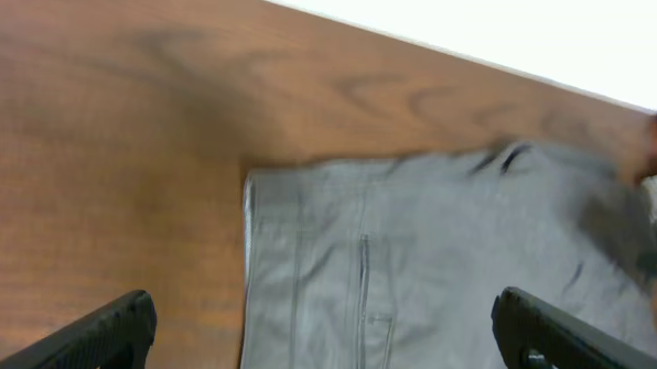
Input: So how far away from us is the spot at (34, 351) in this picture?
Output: It's roughly 2.4 inches from the lens.
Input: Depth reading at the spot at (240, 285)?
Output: About 11.2 inches from the camera.
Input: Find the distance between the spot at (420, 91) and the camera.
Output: It's about 17.9 inches away.
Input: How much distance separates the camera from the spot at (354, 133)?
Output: About 15.3 inches.
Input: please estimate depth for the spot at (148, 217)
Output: Around 10.9 inches.
